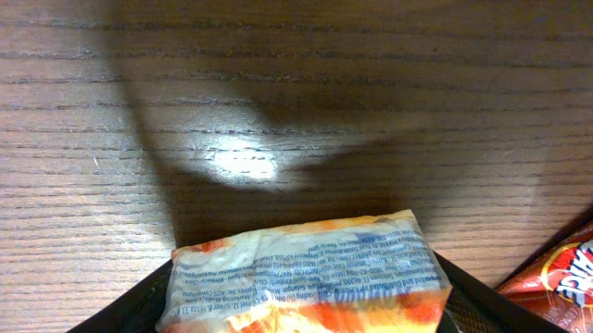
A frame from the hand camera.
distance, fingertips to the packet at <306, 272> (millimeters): 23
